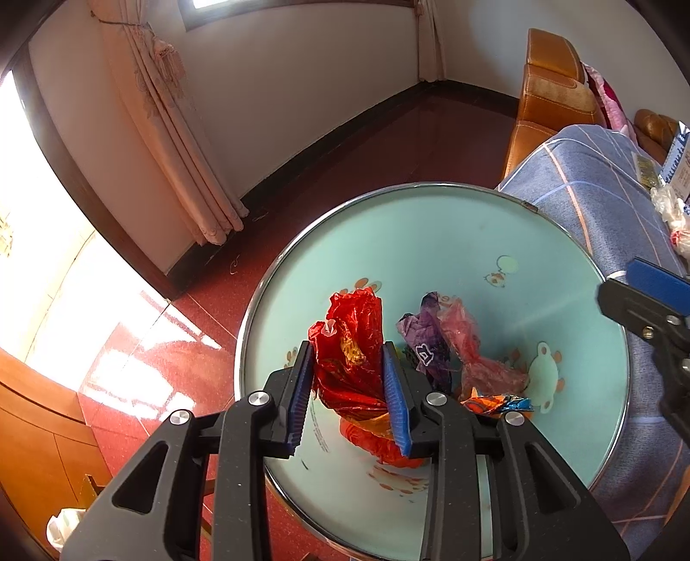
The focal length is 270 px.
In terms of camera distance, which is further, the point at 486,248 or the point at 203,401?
the point at 203,401

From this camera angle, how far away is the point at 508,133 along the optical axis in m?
1.400

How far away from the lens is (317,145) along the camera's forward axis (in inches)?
49.03

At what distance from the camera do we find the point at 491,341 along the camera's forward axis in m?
0.246

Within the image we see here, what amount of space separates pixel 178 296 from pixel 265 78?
3.121 ft

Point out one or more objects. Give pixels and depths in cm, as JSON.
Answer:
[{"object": "round basin", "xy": [539, 241], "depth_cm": 15.2}, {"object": "red wrapper", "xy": [351, 345], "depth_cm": 10.9}]

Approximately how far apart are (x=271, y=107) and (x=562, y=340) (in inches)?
46.91

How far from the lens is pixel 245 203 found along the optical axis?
1.043 m

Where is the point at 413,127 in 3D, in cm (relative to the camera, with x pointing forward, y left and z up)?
(148.5, -44.4, 101.8)

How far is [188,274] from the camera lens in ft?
3.019

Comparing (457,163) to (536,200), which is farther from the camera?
(457,163)

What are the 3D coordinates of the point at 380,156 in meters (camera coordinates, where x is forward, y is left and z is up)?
(1.294, -0.185, 0.675)

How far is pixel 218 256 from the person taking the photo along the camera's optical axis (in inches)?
39.67

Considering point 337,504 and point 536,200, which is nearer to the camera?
point 337,504

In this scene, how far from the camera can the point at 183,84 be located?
490 millimetres

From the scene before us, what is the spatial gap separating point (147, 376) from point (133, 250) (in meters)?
0.466

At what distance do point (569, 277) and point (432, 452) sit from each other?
6.28 inches

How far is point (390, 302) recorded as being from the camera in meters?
0.260
